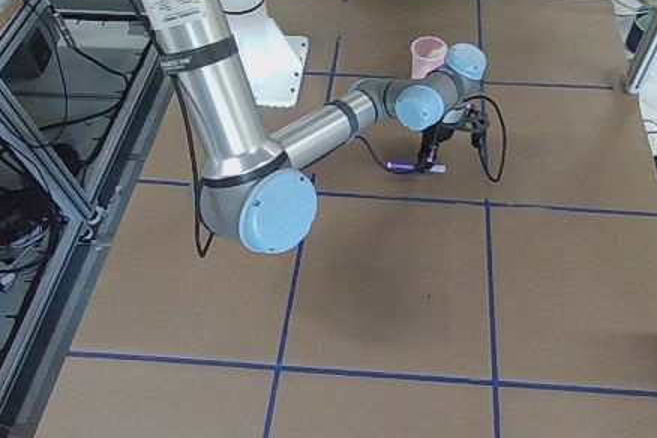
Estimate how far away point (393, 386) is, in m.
1.005
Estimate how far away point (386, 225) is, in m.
1.203
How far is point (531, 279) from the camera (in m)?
1.133
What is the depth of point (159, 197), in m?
1.245
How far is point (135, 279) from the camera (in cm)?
112.4
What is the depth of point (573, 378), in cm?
101.2
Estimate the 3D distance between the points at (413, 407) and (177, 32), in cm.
71.3
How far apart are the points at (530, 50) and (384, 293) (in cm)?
86.0
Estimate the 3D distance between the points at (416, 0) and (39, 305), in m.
1.612
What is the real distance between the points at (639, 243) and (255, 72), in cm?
100.7
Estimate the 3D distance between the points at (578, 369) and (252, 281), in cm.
65.1
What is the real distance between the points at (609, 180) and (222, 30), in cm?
95.4
